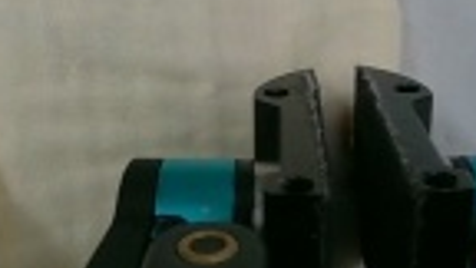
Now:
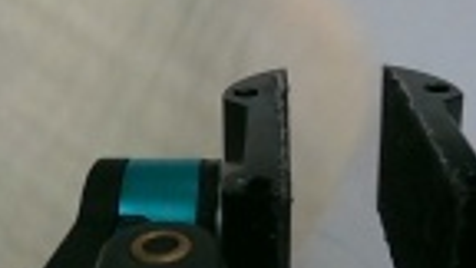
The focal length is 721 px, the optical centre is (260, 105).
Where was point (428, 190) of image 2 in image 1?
on the gripper
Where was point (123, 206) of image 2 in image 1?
on the gripper
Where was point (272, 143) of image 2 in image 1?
on the gripper
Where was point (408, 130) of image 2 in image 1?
on the gripper
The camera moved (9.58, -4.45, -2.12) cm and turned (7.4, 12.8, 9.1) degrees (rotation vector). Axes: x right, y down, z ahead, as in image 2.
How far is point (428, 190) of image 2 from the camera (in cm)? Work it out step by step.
Same point in image 1: it moves with the camera, so can't triangulate
Estimated depth ≈ 8.2 cm
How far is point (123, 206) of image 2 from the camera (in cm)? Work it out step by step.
Same point in image 1: it moves with the camera, so can't triangulate
Estimated depth ≈ 8.1 cm
